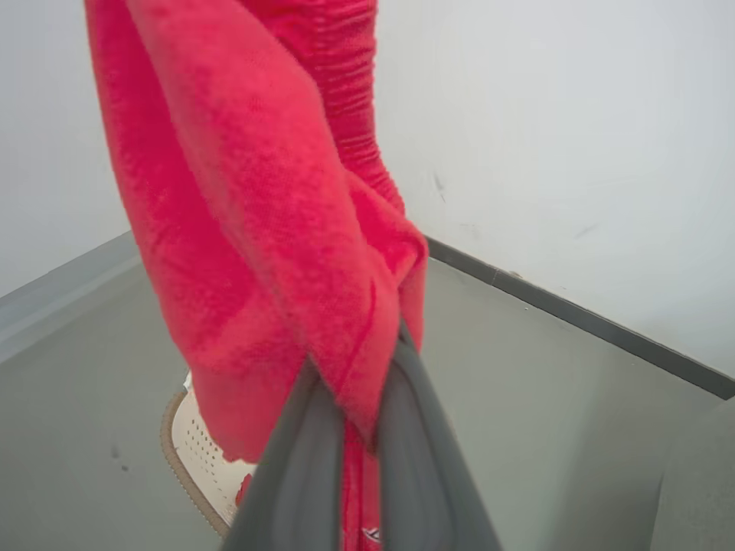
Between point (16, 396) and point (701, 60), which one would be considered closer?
point (701, 60)

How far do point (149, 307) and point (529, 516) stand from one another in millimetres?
768

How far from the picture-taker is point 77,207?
678mm

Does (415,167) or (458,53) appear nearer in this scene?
(458,53)

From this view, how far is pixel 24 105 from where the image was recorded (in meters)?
0.564

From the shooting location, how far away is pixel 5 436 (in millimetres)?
549

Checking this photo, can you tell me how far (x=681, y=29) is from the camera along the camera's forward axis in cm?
47.5

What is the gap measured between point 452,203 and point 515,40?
0.287 meters

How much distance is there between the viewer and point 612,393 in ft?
2.178

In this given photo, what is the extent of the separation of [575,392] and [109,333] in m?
0.870

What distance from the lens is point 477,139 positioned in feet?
2.282

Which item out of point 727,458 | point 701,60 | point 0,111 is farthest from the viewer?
point 0,111

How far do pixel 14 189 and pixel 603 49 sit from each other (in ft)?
2.961

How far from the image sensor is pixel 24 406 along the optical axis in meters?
0.586

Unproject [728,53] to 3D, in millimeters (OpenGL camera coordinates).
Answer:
(416, 256, -459)

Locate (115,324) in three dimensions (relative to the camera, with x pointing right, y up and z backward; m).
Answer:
(-0.502, -0.096, -0.725)

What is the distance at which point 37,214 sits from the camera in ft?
2.064
